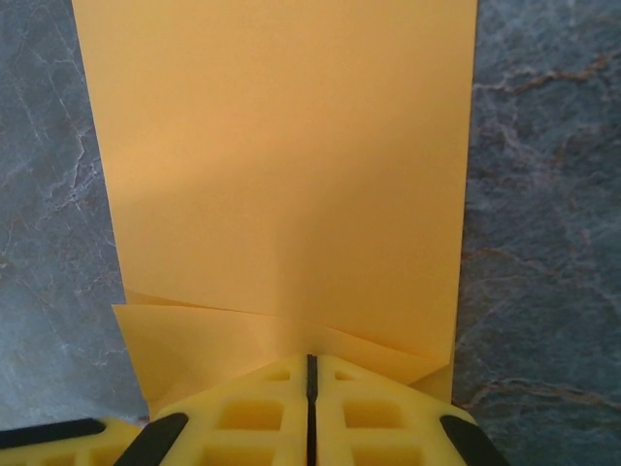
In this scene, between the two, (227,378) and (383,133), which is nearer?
(383,133)

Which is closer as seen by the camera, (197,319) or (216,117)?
(216,117)

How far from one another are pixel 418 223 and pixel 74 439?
0.11 m

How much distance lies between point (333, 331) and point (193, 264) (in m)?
0.04

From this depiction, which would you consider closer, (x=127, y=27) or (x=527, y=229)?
(x=527, y=229)

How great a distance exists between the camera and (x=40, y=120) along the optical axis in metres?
0.12

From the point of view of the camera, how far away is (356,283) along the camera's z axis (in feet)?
0.27

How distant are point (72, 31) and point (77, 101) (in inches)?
0.74

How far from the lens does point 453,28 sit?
0.06 m

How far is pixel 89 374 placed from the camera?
15.9 cm

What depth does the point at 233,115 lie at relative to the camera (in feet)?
0.28

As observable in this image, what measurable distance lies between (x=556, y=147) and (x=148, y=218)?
10.1cm

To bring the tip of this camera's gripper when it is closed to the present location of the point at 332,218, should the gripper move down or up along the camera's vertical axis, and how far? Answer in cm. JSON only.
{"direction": "up", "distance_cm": 3.7}

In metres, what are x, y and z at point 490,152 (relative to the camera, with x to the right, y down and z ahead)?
(0.029, -0.013, 0.062)

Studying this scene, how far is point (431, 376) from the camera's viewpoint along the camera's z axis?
0.257 ft

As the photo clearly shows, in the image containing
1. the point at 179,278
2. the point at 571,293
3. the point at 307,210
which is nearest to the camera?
the point at 571,293

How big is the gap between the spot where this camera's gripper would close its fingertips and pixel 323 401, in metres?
0.03

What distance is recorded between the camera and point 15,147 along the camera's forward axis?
0.455ft

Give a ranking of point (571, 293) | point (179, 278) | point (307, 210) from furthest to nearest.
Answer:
point (179, 278), point (307, 210), point (571, 293)

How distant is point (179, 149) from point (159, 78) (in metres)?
0.02

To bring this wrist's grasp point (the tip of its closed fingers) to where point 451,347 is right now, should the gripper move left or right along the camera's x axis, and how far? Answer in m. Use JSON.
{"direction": "right", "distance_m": 0.027}

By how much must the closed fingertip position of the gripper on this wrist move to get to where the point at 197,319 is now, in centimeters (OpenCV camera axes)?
(-3.5, -0.9, 1.8)

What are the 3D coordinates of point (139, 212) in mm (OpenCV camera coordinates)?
(-52, -5, 112)

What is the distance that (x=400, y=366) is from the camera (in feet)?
0.27

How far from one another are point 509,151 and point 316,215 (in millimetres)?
38

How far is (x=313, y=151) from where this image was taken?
0.255 ft

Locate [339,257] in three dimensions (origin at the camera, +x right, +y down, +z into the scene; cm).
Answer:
(0.5, 0.6, 8.1)
